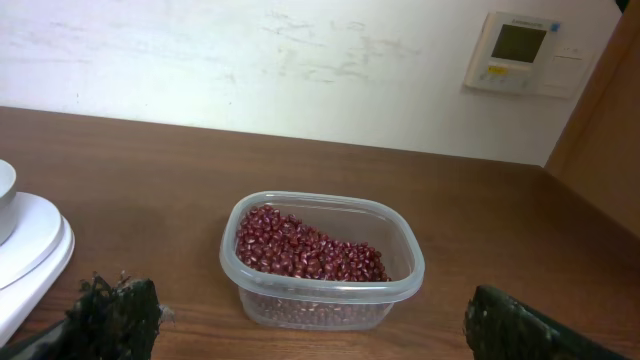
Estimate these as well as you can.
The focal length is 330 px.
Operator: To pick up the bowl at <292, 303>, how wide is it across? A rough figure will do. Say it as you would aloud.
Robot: One hundred fifty-six millimetres
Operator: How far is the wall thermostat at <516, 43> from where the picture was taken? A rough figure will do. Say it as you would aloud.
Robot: Five hundred seventy-four millimetres
